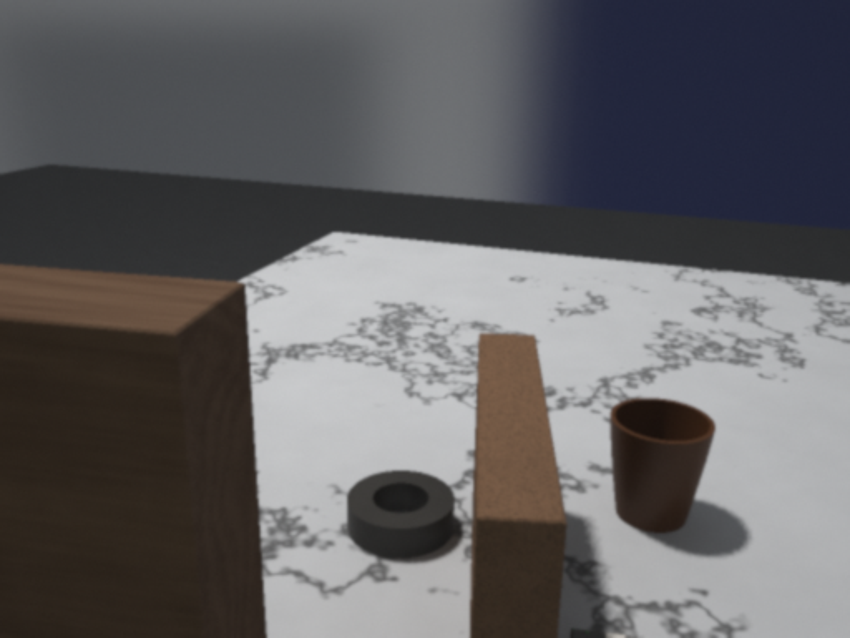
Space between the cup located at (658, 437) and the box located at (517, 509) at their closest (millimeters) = 45 mm
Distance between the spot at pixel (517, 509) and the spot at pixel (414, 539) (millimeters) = 158 mm
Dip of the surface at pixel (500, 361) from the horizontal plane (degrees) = 0°
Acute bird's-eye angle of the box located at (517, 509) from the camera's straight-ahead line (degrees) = 4°
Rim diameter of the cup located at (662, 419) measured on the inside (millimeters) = 53 mm
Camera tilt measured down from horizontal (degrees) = 20°
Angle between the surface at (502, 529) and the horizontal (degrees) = 89°
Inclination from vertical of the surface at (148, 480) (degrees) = 0°
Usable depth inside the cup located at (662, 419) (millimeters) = 56 mm
